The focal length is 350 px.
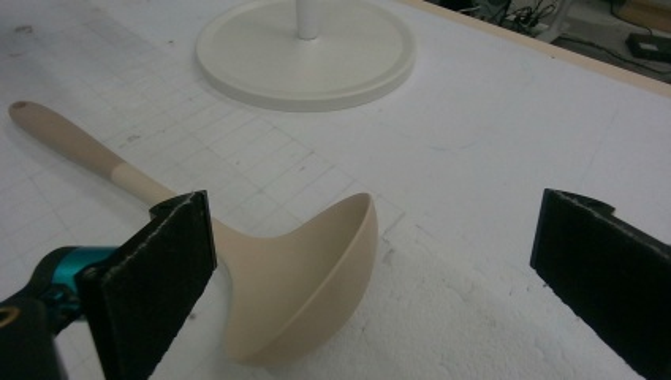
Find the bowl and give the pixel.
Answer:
(293, 268)

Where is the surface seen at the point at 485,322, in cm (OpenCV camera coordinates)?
(7.3, 6.4, 16.6)

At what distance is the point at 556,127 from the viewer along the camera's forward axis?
0.26 m

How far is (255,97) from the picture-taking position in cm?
27.1

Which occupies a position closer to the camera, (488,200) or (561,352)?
(561,352)

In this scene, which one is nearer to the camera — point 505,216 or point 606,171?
point 505,216

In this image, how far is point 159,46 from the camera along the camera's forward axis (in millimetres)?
336

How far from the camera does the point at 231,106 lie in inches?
10.79

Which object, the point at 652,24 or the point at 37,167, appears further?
the point at 652,24

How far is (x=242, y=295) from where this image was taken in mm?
168

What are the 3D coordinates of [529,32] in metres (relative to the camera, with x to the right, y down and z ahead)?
(0.900, -0.728, 1.582)

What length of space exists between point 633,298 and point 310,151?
0.646 ft

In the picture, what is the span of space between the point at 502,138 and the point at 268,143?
17.3 cm

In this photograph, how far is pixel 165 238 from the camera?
69 mm

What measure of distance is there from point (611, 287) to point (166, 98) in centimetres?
30.1

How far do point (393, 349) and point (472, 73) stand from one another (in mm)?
257

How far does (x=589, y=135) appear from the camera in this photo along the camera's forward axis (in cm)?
25.9

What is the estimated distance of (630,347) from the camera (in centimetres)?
6.8
